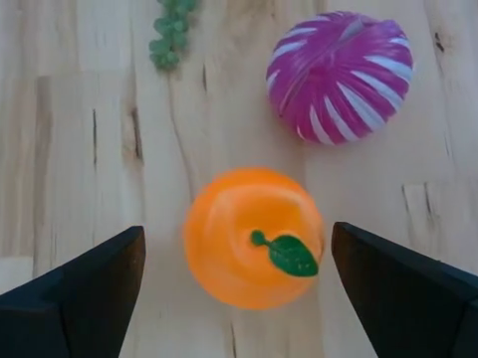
Tell me the horizontal and vertical moves to align the end effector with the green leaf at [254, 237]. I need it in cm.
Answer:
right: 0.5, then up: 0.3
